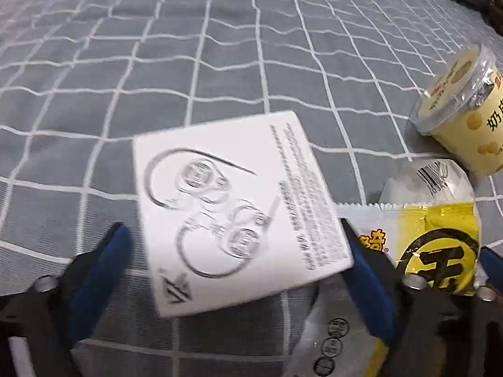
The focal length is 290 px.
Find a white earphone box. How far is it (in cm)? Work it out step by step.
Location: (239, 215)
Edge pixels: (140, 230), (328, 190)
Span in pixels = √((328 − 140)² + (230 − 190)²) = 192 px
Actual span ≈ 6.8 cm
Depth = focal length × actual span ÷ span in pixels = 290 × 6.8 ÷ 192 = 10.3 cm
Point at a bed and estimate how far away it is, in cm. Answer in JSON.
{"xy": [46, 81], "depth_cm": 17.6}
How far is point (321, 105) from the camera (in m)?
0.186
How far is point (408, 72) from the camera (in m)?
0.233
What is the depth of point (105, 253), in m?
0.087
